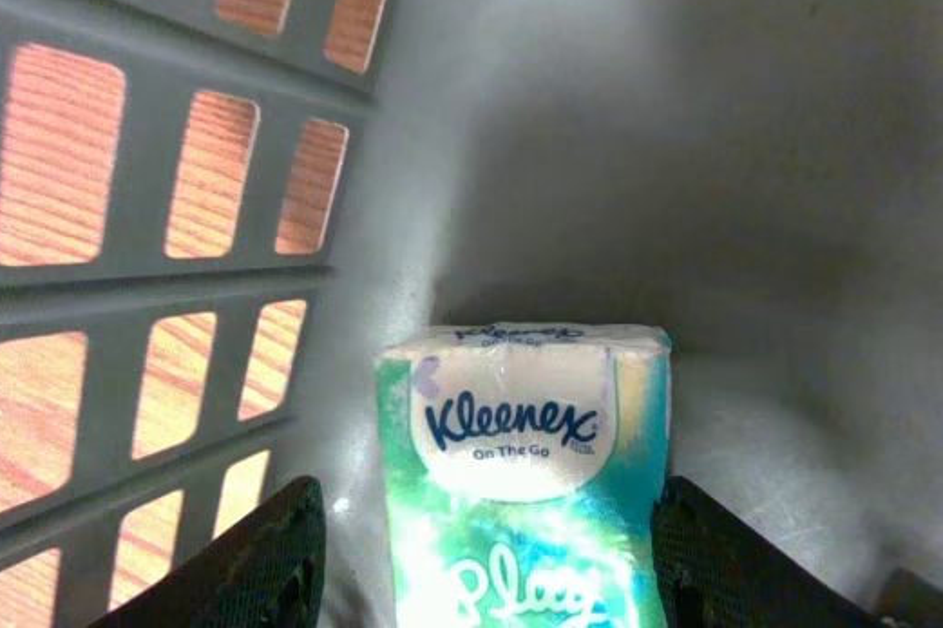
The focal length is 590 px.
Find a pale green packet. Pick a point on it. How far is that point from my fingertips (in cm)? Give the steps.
Where the fingertips would meet: pixel (477, 511), depth ≈ 9.5 cm
Pale green packet: pixel (525, 411), depth ≈ 9.3 cm
Ahead = object depth - fingertip depth = 9.3 - 9.5 = -0.2 cm
Right of the fingertips ≈ 0.8 cm
Down from the fingertips ≈ -1.7 cm
Straight-line distance = √(ahead² + right² + down²) = √((-0.2)² + 0.8² + (-1.7)²) = 1.9 cm
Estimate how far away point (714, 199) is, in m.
0.113
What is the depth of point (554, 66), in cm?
11.9
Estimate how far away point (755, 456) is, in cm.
11.8
